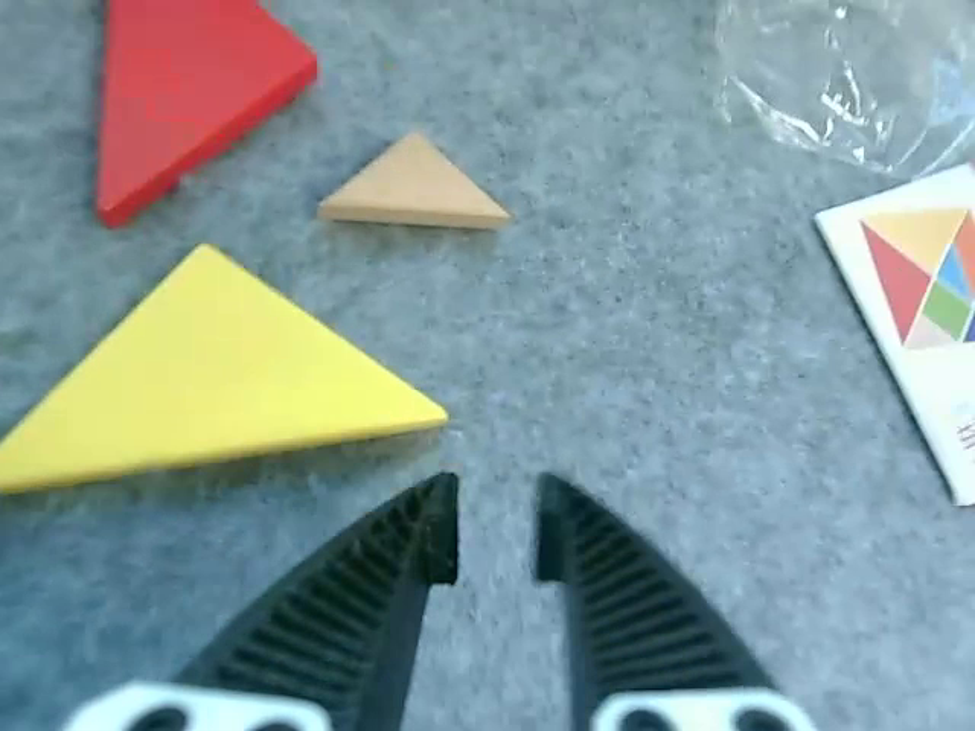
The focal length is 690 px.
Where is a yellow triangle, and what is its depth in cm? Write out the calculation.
Position in the image: (218, 372)
Endpoints: (192, 253), (224, 459)
Span in pixels = sqrt((224 - 192)**2 + (459 - 253)**2) = 208 px
Actual span ~ 4.8 cm
Depth = focal length * actual span / span in pixels = 690 * 4.8 / 208 = 15.9 cm
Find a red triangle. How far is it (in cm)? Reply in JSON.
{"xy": [198, 69], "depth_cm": 17.2}
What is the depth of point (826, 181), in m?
0.235
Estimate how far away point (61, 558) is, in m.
0.139
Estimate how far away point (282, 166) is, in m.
0.180
